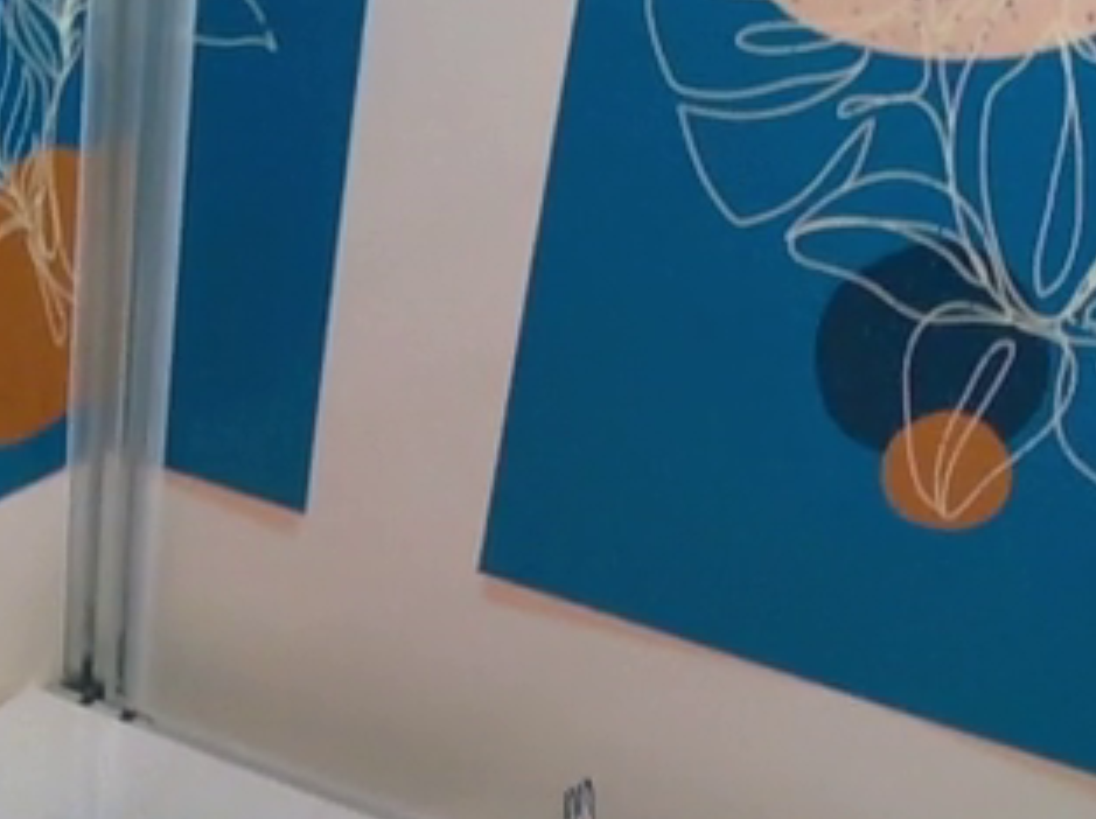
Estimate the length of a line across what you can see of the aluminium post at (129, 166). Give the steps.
True size ≈ 5.3 cm
Edges: (82, 163), (183, 170)
Size in pixels = √((183 − 82)² + (170 − 163)²) = 101 px
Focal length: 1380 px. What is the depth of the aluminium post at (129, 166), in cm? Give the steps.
Depth = focal length × true size / size in pixels = 1380 × 5.3 / 101 = 72.4 cm
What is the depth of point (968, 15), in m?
0.607
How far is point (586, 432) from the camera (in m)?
0.730
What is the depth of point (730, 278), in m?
0.679
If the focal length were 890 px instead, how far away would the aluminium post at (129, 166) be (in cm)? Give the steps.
Depth = focal length × true size / size in pixels = 890 × 5.3 / 101 = 46.7 cm
